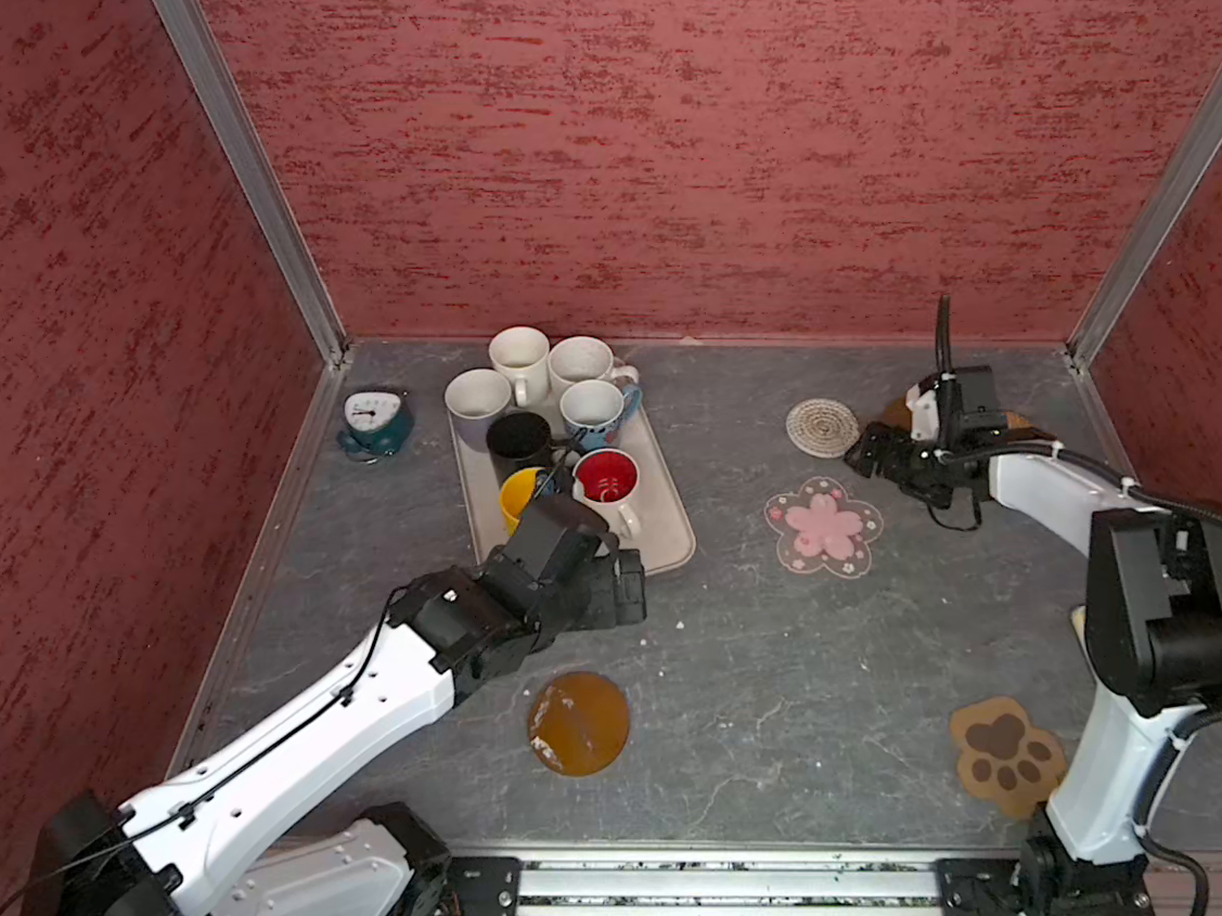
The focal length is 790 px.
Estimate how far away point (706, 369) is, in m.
1.21
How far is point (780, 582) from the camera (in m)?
0.98
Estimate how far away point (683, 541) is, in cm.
101.2
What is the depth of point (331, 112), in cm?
97.6
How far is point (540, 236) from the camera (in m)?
1.11
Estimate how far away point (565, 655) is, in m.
0.92
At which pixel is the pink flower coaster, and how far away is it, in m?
(820, 526), 1.031 m
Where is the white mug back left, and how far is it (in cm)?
(475, 396), 107.8 cm
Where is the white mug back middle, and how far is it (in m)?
(522, 353), 1.124 m
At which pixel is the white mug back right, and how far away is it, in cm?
(575, 360), 113.2 cm
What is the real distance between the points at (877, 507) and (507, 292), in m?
0.63
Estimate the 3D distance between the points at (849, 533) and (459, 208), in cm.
68.4
